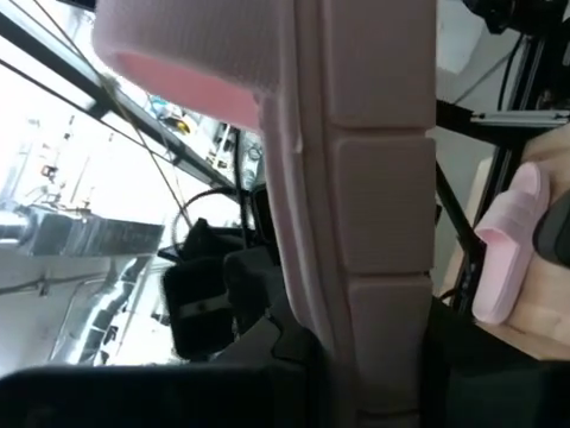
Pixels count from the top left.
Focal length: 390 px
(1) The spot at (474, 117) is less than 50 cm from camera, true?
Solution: no
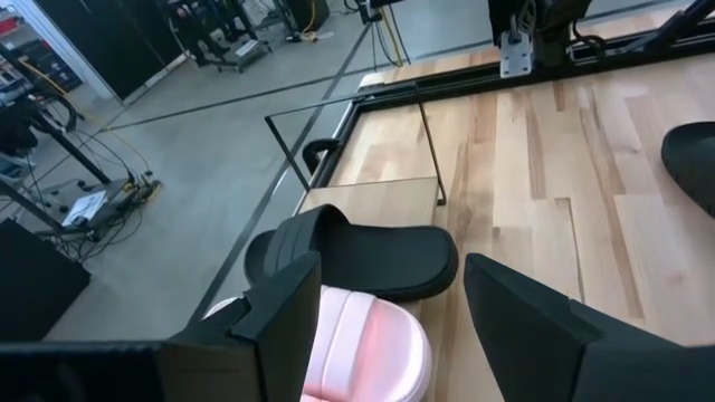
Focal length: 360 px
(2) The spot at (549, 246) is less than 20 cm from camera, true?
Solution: no
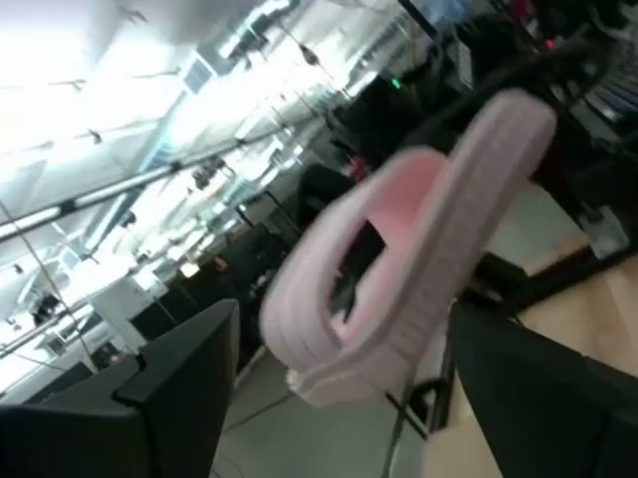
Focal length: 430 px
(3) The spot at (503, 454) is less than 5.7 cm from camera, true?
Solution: no
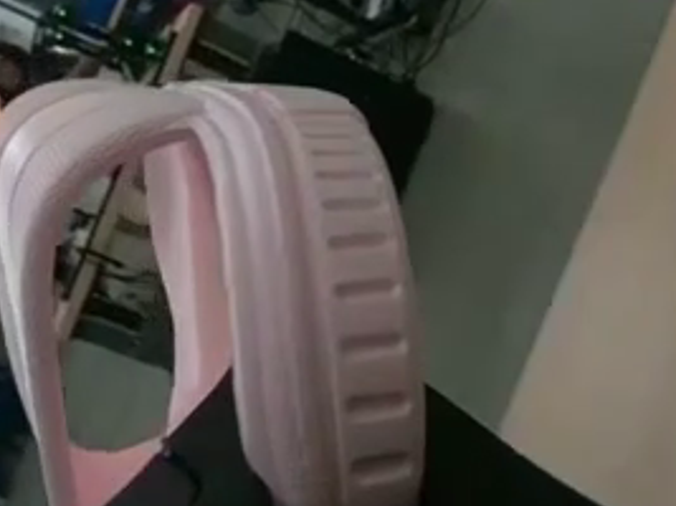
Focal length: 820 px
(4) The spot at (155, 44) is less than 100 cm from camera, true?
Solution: no
